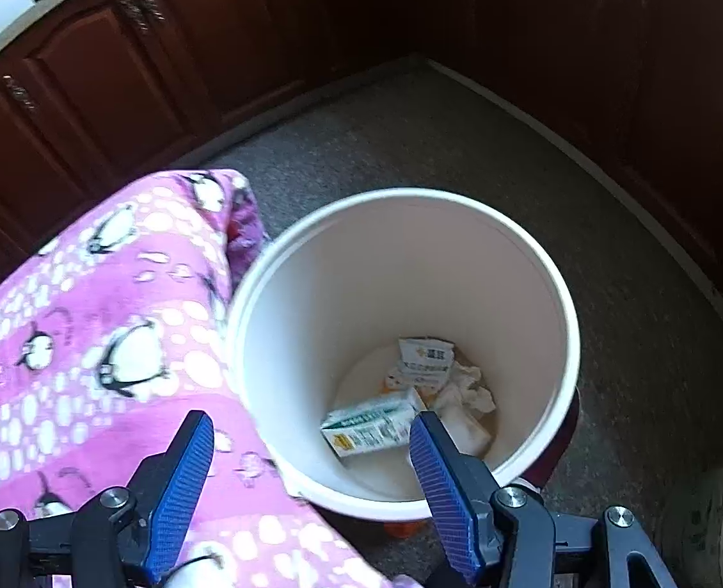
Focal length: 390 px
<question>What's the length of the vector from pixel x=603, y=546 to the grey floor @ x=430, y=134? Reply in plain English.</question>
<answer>Around 116.9 centimeters, point to point.</answer>
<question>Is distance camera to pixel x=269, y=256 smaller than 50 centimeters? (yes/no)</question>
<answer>yes</answer>
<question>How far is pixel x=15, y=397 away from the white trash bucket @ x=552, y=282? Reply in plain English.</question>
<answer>I'd say 42.1 centimeters.</answer>
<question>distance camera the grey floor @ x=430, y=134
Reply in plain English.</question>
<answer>Somewhere near 109.3 centimeters.</answer>
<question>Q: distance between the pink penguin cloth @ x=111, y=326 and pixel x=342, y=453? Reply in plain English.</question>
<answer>roughly 30.6 centimeters</answer>
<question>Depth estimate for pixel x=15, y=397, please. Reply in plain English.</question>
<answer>The camera is 20.8 centimeters from pixel x=15, y=397.</answer>
